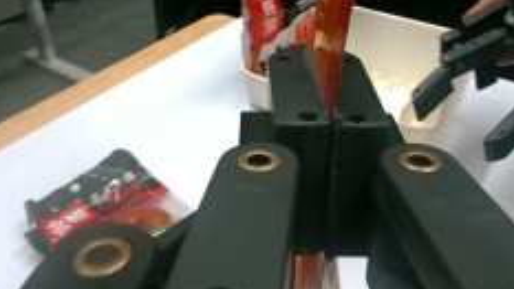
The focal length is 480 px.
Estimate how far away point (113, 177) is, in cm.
43.8
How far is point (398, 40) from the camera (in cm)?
55.2
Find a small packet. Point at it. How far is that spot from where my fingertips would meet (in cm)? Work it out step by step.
Where the fingertips would meet: at (301, 83), depth: about 10.8 cm
Small packet: at (115, 193), depth: about 42.7 cm
Ahead = object depth - fingertip depth = 42.7 - 10.8 = 31.9 cm
Right of the fingertips: about -15.1 cm
Down from the fingertips: about 8.4 cm
Straight-line distance = sqrt(ahead^2 + right^2 + down^2) = sqrt(31.9^2 + (-15.1)^2 + 8.4^2) = 36.3 cm
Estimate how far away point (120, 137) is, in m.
0.510
